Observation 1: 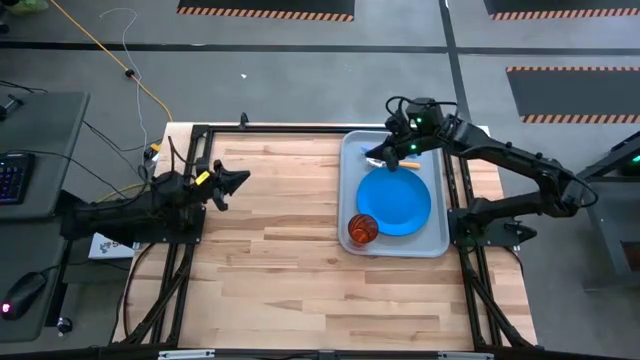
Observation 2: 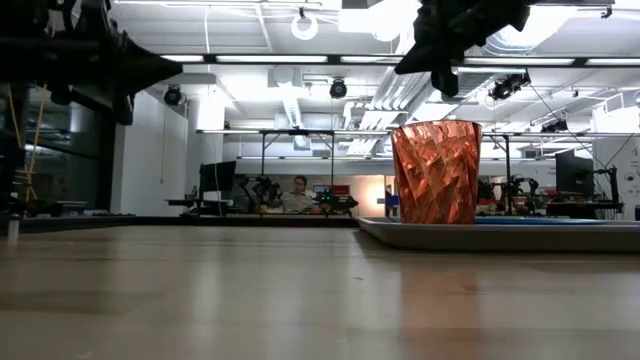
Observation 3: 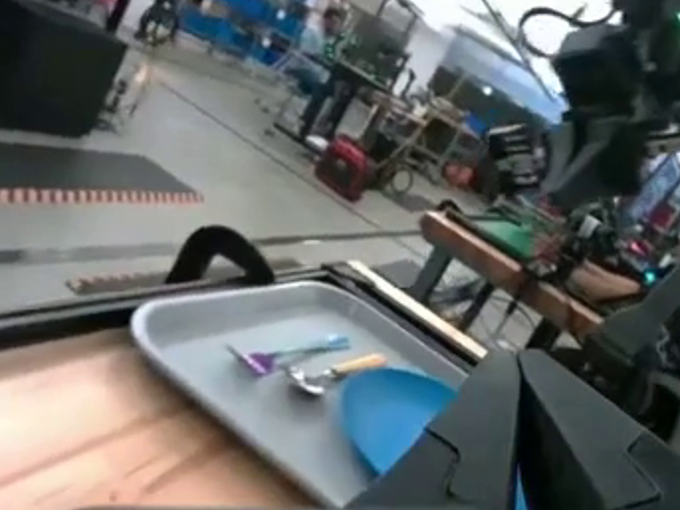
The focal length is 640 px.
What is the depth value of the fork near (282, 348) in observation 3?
62.5 centimeters
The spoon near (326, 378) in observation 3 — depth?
60.4 centimeters
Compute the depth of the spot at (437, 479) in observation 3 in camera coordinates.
6.2 centimeters
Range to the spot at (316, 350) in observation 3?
65.2 centimeters
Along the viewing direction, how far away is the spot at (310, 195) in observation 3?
506.4 centimeters
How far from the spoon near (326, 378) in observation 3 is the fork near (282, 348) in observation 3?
5.2 centimeters
